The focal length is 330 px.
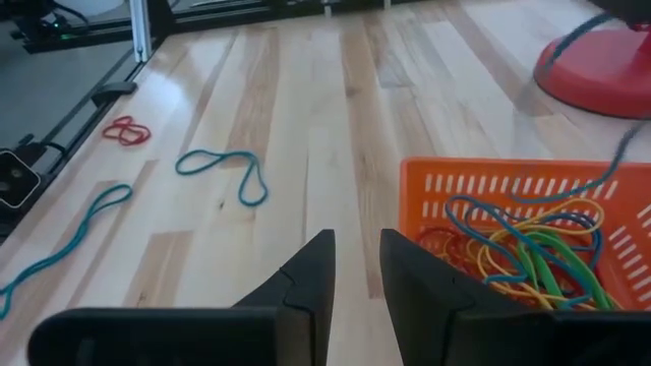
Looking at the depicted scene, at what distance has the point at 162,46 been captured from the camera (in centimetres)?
58.5

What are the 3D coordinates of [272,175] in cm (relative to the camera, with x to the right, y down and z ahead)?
(-5.2, -1.0, 31.4)

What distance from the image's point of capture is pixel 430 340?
0.068m

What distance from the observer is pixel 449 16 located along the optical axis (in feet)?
1.738

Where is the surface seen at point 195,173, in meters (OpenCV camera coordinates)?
(-0.131, -0.013, 0.330)

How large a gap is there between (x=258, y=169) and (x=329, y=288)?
0.835 ft

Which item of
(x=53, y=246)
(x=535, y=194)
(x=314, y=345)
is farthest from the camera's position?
(x=53, y=246)

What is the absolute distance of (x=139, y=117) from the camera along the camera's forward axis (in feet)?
1.375

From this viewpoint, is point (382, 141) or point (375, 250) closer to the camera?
point (375, 250)

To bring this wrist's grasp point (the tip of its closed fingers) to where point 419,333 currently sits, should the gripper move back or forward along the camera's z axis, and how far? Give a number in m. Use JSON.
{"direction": "back", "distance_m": 0.035}

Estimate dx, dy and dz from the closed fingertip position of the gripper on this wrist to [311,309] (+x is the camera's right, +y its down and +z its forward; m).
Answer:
(-0.013, 0.003, -0.050)

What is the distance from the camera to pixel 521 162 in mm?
216

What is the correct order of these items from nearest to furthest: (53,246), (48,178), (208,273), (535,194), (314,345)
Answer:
(314,345)
(535,194)
(208,273)
(53,246)
(48,178)

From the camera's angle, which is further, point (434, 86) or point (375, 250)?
point (434, 86)

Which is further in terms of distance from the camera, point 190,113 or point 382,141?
point 190,113

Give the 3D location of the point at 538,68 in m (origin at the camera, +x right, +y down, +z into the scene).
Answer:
(0.238, -0.133, 0.371)

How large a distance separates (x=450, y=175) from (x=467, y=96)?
185 mm

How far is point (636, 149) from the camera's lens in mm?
284

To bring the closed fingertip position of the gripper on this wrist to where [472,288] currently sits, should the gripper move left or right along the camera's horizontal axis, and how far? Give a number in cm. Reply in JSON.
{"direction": "right", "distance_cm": 1.9}

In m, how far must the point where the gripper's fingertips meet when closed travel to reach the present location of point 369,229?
0.153

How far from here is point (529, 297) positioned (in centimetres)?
18.8

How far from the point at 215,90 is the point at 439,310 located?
445 mm

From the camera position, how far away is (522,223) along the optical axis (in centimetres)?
22.2

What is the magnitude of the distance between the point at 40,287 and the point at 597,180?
1.333 feet

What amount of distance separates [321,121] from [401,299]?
30.0cm

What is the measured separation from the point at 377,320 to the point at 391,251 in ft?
0.447

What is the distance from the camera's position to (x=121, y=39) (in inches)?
24.56
